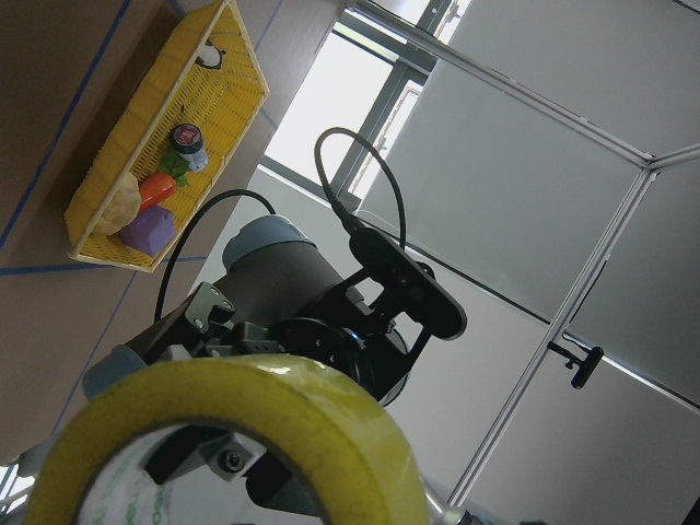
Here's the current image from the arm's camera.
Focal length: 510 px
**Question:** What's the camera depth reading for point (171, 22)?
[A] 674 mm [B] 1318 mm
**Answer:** A

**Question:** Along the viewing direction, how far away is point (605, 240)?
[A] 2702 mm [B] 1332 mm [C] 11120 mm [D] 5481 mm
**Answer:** B

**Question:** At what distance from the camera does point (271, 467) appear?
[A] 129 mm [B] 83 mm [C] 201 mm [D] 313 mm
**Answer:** C

